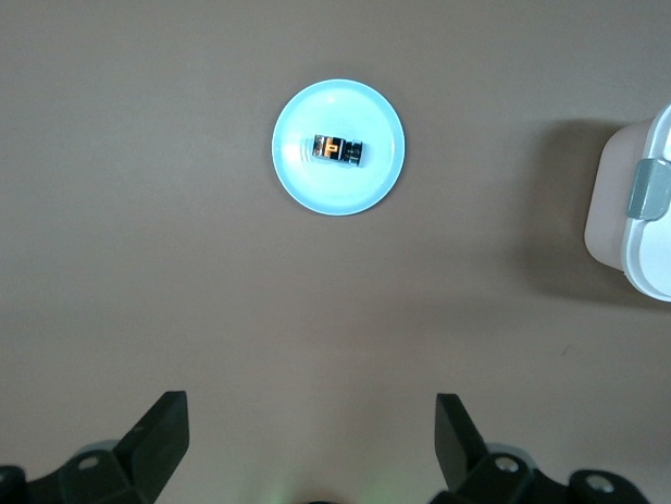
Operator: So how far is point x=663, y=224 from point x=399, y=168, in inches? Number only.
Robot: 12.5
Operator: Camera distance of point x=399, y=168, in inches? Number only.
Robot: 23.5
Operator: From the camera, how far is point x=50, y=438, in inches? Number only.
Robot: 26.9
